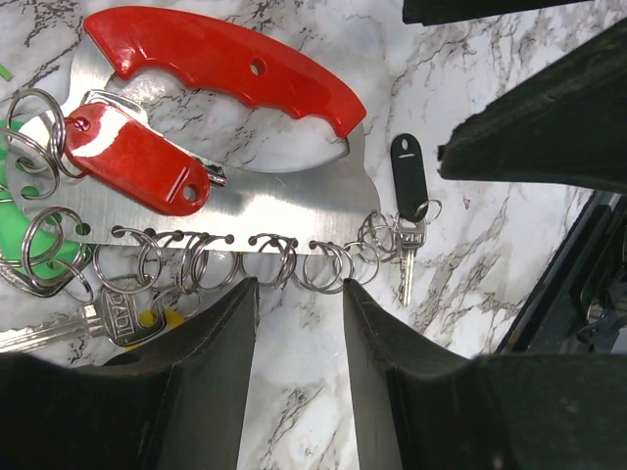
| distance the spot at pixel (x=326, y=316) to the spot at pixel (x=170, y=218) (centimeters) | 8.7 |
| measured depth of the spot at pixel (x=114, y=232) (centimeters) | 13.2 |
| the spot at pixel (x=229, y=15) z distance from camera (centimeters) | 15.1 |
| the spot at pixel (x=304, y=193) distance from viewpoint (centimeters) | 17.6 |
